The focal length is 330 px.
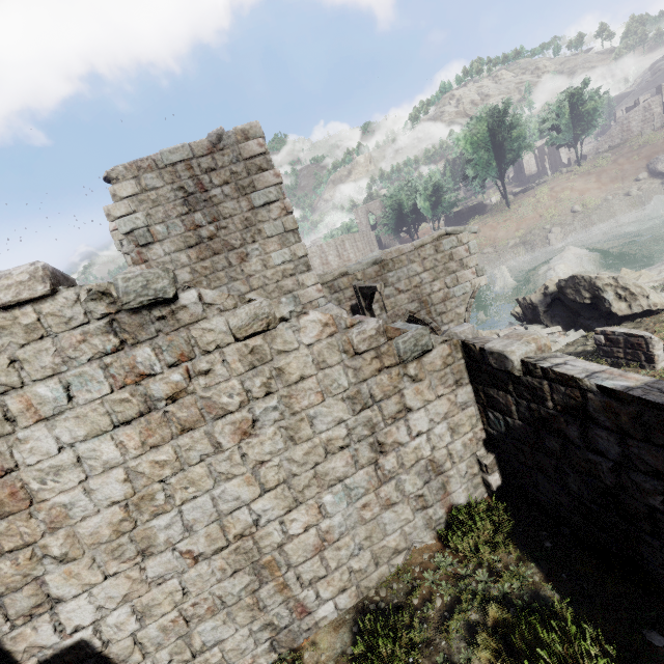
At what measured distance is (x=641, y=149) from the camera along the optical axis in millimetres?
37656

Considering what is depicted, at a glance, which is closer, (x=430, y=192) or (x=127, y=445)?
(x=127, y=445)

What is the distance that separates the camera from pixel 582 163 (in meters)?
47.0

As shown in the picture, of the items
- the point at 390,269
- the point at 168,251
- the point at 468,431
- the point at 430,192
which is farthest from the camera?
the point at 430,192

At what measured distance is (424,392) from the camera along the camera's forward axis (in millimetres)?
6059

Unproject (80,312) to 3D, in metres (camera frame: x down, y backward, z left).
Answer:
(-0.25, -4.27, 3.23)

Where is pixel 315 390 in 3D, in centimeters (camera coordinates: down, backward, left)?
(95, -536, 26)

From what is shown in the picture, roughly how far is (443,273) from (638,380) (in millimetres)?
8230

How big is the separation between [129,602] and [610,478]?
681cm

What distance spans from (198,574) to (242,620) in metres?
1.16

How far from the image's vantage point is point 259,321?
195 inches

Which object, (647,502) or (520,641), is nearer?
(647,502)

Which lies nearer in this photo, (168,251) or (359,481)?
(359,481)

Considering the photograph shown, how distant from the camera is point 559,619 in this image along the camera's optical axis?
14.3 feet

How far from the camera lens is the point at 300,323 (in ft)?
17.1

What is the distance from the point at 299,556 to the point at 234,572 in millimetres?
1016

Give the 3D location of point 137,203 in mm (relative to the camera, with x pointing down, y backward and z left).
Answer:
(-3362, -8711, 5104)

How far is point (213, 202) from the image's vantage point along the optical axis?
903 cm

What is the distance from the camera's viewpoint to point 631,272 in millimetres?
13938

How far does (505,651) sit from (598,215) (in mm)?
43002

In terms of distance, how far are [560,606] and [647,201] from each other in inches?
1727

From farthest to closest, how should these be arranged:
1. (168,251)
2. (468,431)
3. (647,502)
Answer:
(168,251)
(468,431)
(647,502)

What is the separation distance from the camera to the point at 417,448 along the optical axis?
6.09 meters
